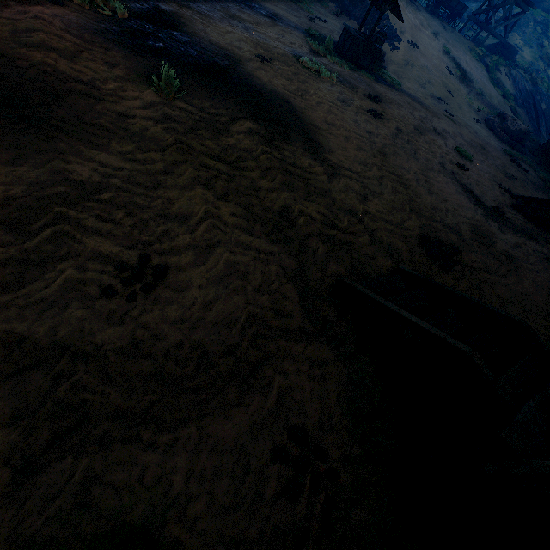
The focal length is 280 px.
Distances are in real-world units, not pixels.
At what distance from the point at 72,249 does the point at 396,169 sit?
21.3ft

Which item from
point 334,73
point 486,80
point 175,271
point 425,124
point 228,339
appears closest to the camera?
point 228,339

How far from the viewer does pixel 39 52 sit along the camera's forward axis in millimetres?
3762

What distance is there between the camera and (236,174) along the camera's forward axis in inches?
155

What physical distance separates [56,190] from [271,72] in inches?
246

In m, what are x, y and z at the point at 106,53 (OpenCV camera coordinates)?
(-2.70, -3.54, 4.40)

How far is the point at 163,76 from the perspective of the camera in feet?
13.9

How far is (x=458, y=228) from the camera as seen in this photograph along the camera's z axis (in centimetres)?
589

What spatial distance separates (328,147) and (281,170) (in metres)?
1.83

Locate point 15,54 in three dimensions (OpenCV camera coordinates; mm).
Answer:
(-3377, -2873, 3584)

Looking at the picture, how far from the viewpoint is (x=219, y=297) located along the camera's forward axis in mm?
2693

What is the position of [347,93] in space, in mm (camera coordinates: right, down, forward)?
(2191, -5484, 8297)

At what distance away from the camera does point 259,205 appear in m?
3.75

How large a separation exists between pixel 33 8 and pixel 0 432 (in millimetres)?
6232

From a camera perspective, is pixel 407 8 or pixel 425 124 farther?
pixel 407 8

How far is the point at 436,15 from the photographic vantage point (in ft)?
80.8

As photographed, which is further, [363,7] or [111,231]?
[363,7]

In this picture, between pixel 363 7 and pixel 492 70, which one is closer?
pixel 363 7

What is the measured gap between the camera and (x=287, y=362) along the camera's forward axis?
261cm

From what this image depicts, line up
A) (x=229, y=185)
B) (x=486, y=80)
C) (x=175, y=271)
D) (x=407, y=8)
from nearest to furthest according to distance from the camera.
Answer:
(x=175, y=271)
(x=229, y=185)
(x=407, y=8)
(x=486, y=80)

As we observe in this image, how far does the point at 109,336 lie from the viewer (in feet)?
7.00

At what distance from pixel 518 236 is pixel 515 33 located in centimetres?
4130

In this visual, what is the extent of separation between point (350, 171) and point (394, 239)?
1.77 m
